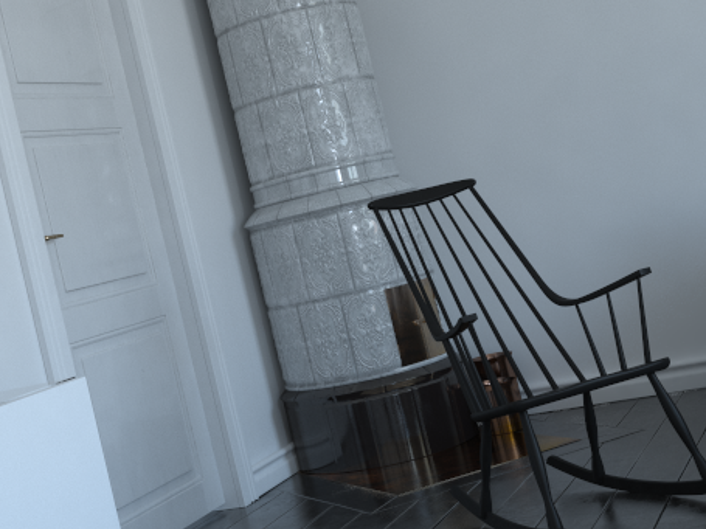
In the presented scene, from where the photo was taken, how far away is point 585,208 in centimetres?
569

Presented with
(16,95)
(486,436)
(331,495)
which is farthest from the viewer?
(331,495)

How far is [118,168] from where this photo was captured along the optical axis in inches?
195

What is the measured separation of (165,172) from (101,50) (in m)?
0.52

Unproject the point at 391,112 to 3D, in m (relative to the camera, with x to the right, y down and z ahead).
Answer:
(0.16, -0.65, 5.91)

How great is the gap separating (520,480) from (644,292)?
1.33 meters

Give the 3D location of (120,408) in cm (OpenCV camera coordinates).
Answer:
(-79, 49, 463)

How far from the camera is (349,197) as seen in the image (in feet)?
17.6

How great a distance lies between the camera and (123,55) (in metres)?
5.12

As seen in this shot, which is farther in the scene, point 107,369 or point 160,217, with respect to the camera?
point 160,217

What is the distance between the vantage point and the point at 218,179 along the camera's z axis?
557 centimetres

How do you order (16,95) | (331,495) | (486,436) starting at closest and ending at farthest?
(486,436), (16,95), (331,495)

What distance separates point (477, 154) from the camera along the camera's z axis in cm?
581

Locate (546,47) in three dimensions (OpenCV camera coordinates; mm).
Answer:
(778, -884, 5660)

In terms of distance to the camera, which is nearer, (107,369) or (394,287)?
(107,369)

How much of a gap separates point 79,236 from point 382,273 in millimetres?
1311

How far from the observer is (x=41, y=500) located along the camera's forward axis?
3.09 m

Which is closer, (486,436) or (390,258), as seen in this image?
(486,436)

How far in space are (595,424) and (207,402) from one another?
1603 millimetres

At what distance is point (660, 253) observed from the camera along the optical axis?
5.61m

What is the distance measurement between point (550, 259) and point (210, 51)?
1.66 m

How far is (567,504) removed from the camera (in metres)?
4.15

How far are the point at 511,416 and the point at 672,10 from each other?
170 centimetres
